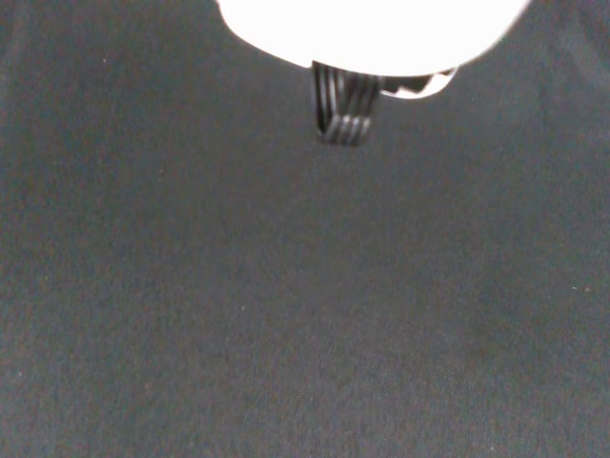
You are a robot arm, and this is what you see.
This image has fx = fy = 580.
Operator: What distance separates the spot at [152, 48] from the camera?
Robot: about 26.1 centimeters
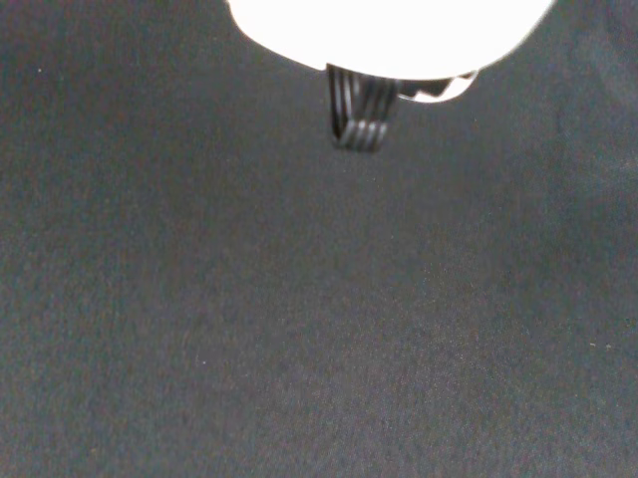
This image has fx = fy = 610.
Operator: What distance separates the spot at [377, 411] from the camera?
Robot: about 22.6 centimeters
